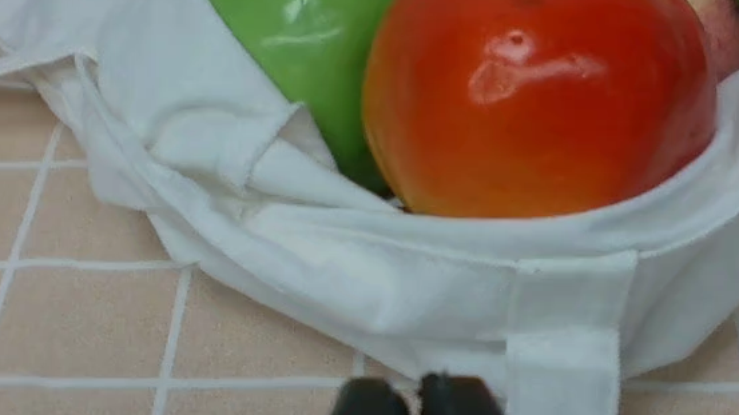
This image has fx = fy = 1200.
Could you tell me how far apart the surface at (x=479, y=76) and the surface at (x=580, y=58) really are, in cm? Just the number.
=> 2.1
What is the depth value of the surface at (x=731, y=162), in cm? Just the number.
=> 26.1
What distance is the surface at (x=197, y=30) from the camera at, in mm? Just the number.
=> 291
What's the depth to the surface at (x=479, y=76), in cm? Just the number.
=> 24.1
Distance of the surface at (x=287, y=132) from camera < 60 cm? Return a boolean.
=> True
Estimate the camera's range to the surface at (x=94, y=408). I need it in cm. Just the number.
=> 29.5
